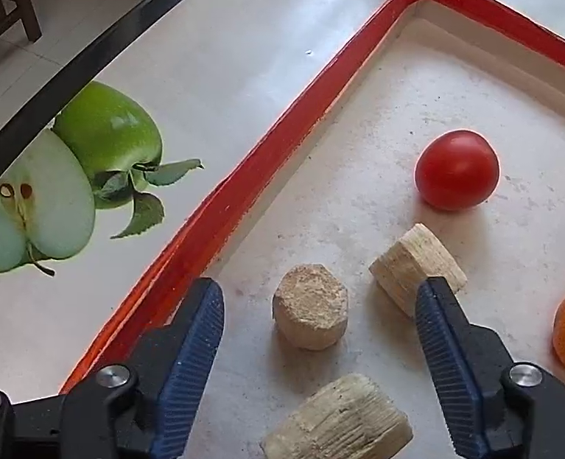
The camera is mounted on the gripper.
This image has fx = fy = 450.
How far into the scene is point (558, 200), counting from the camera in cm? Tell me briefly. Relative to the camera, point (558, 200) sits at a depth of 18.5 cm.
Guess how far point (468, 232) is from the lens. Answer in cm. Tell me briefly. The z-distance from the camera to point (468, 232) is 17.5 cm.
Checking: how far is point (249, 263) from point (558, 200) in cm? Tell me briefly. The actual distance between point (249, 263) and point (558, 200) is close to 14.5 cm.
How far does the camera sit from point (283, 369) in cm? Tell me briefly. Looking through the camera, point (283, 369) is about 14.6 cm away.
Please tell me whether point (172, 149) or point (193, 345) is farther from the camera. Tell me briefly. Of point (172, 149) and point (193, 345), the one with the larger depth is point (172, 149).
